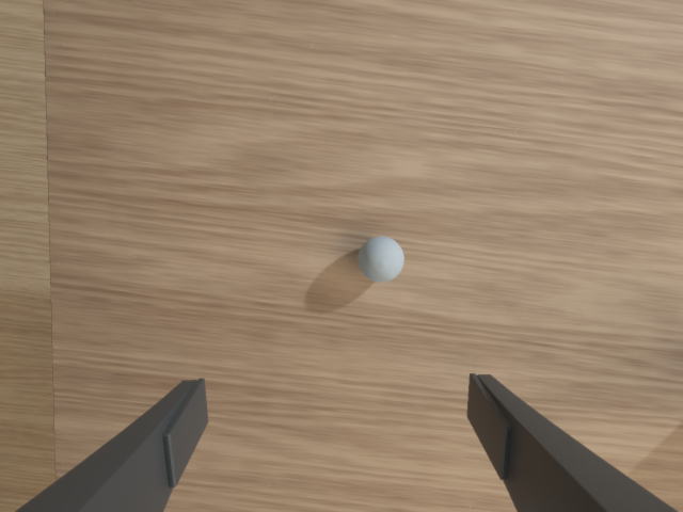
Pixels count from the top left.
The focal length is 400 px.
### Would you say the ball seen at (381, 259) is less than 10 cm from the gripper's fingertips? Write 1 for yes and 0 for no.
0

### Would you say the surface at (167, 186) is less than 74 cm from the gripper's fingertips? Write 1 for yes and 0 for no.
1

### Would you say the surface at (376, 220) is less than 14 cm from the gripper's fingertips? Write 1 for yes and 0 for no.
0

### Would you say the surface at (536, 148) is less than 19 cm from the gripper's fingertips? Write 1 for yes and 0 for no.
0

